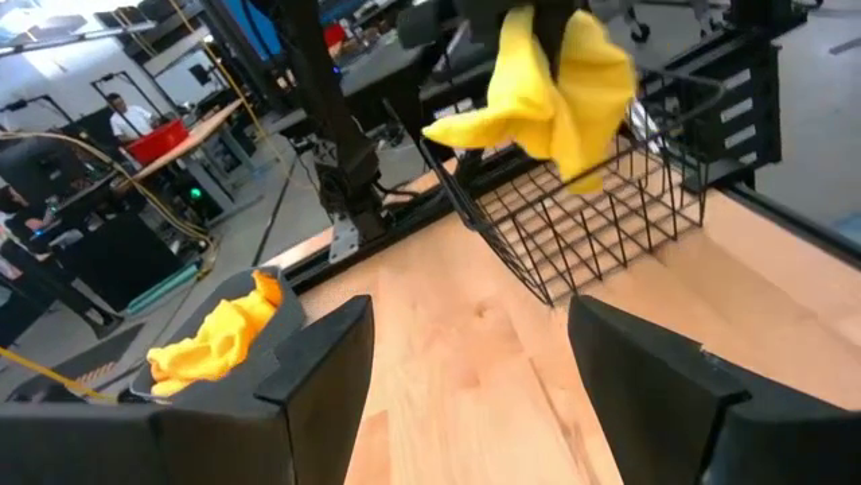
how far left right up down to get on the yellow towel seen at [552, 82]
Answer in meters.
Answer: 0.073 m to the right; 0.059 m up
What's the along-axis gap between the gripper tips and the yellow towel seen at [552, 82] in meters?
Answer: around 0.232 m
